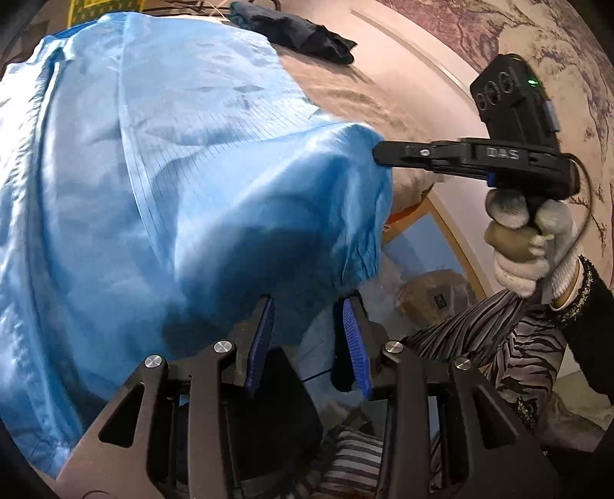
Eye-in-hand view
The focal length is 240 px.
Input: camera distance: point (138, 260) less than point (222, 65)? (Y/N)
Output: Y
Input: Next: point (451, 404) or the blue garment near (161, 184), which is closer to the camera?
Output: It looks like point (451, 404) is nearer.
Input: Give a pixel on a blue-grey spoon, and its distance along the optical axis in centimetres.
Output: I don't see any blue-grey spoon in this image.
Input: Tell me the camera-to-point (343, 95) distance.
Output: Estimated at 34.0 centimeters.
